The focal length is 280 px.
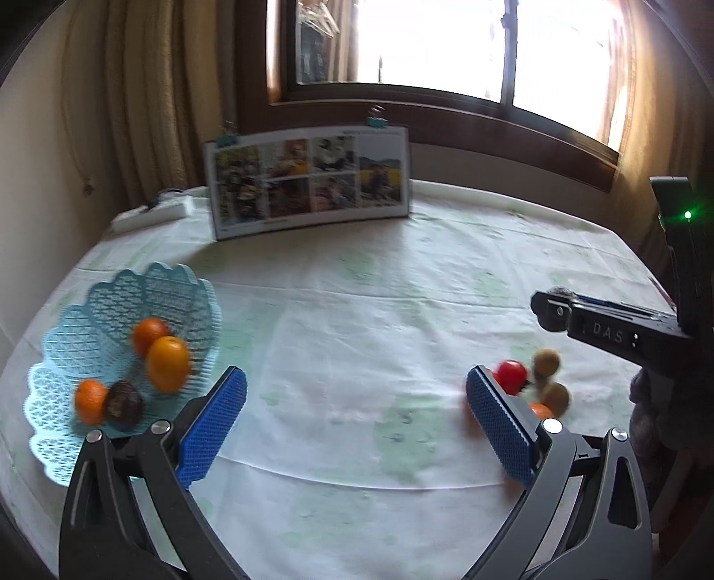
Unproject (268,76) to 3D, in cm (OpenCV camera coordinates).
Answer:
(-24.3, -61.2, 56.8)

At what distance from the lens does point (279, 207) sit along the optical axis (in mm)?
354

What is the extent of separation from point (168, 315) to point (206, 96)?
0.669 meters

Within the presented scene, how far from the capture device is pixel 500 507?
0.383ft

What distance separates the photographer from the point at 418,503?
0.416 ft

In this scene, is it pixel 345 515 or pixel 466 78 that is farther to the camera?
pixel 466 78

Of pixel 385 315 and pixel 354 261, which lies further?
pixel 354 261

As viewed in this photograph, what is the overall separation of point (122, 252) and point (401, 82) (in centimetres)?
90.9

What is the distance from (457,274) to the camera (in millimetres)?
299

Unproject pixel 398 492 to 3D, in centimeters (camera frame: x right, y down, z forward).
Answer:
(2.7, 12.2, 13.3)

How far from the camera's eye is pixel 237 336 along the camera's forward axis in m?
0.224

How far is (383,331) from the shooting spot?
23.5 cm

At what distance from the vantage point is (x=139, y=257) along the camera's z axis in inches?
12.59

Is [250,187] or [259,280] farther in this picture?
[250,187]

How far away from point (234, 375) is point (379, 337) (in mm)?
147

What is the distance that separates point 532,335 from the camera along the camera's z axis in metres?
0.229

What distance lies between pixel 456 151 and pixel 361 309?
63.9 cm

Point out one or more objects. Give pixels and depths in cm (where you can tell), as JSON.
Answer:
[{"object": "photo board", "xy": [310, 181], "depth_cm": 35.1}, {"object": "light blue lattice basket", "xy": [147, 286], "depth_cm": 21.3}, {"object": "white power strip", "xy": [154, 212], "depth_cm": 39.4}, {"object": "orange", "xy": [541, 409]}, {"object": "red fruit", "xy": [511, 375], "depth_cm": 17.3}]
